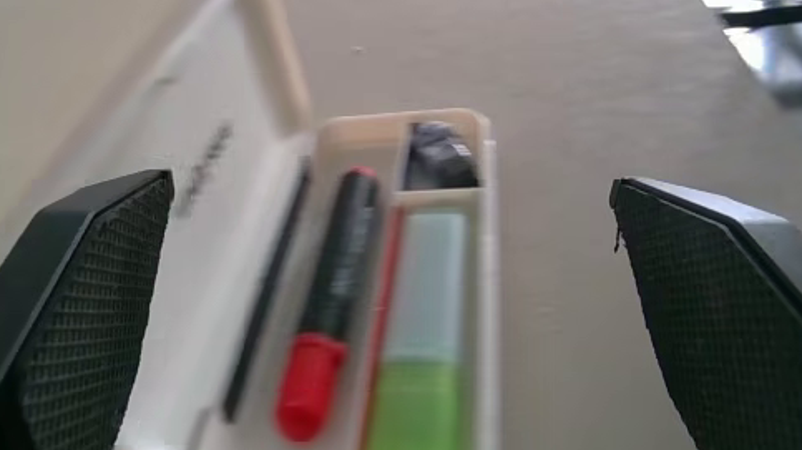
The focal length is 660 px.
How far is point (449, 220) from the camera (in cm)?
26.5
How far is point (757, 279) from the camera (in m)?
0.068
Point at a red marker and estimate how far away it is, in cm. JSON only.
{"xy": [319, 347], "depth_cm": 21.9}
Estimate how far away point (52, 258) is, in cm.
6.9
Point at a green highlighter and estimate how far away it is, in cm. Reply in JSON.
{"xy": [414, 430], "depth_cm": 18.9}
